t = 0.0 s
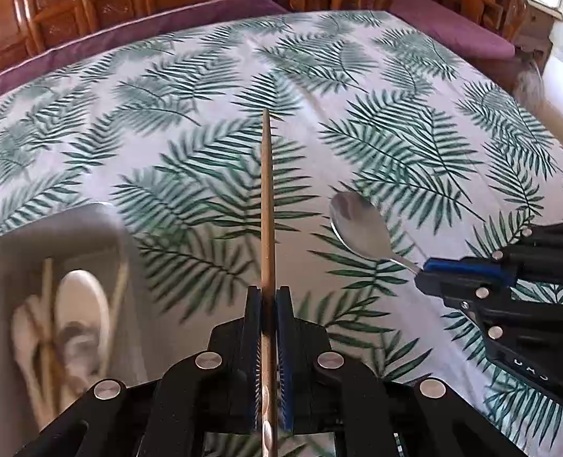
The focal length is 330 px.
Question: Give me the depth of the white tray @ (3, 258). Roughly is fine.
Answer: 17 centimeters.

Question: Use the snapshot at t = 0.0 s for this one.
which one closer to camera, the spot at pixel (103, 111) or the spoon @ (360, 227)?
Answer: The spoon @ (360, 227).

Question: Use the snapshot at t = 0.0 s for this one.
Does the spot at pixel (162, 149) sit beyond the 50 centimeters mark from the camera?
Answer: No.

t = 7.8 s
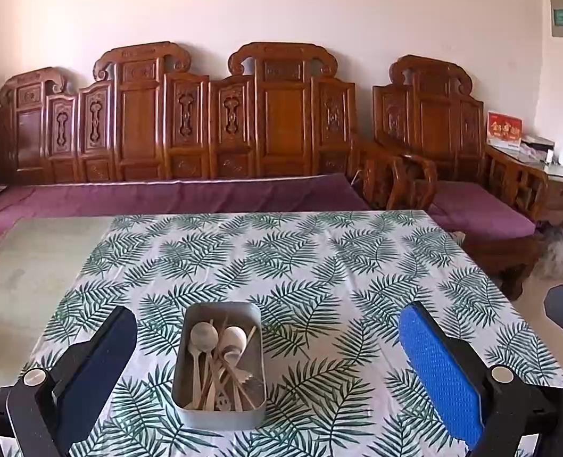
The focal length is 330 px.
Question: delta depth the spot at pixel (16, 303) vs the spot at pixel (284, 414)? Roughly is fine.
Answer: 12 centimeters.

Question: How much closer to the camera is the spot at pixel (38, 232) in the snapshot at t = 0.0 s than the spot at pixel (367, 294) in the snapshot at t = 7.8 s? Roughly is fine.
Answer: 44 centimeters.

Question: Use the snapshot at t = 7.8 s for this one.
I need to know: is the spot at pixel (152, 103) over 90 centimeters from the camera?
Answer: Yes.

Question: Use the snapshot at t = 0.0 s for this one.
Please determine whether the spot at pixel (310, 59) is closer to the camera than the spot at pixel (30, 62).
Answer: Yes.

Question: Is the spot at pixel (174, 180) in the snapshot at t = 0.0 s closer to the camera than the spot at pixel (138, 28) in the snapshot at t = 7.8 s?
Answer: Yes.

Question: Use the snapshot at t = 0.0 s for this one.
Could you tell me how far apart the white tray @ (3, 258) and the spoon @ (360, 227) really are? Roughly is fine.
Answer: 25 centimeters.

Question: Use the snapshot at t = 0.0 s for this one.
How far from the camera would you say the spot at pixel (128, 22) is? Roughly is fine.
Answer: 84 centimeters.

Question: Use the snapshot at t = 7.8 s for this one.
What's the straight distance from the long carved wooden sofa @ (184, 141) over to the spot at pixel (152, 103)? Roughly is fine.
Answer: 25 centimeters.

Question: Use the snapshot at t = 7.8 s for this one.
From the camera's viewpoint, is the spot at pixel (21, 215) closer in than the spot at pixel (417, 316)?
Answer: No.

